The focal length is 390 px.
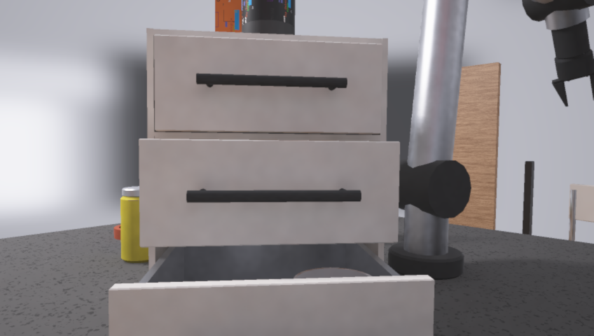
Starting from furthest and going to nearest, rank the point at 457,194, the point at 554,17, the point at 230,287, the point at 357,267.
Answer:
the point at 554,17, the point at 457,194, the point at 357,267, the point at 230,287

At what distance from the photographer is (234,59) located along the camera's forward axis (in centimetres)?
43.4

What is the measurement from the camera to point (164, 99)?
0.428 meters

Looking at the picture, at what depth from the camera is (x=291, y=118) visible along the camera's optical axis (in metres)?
0.444

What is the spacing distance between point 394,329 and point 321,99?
252 mm

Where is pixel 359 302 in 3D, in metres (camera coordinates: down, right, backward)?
(0.108, 0.051, -0.314)

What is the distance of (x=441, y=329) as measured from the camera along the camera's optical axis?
1.562ft

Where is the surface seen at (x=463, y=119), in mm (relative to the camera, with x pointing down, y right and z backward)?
(-264, 903, -2118)

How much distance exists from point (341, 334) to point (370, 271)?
0.509ft

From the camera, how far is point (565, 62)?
0.845m

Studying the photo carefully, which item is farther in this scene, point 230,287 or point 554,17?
point 554,17

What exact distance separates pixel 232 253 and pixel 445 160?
38.0 centimetres

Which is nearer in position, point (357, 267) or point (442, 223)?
point (357, 267)

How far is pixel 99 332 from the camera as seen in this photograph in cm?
45.9

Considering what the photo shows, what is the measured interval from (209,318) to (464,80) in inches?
84.11

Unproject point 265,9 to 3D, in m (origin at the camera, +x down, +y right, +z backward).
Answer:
(-0.212, -0.042, -0.521)

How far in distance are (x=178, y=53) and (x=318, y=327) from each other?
1.032ft

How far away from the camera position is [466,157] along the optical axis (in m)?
2.112

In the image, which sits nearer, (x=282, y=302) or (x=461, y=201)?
(x=282, y=302)

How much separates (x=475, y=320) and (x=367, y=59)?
1.173ft

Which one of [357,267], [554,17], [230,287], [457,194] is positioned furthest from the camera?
[554,17]

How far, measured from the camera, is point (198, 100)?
43.2 cm

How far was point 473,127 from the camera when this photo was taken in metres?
2.084
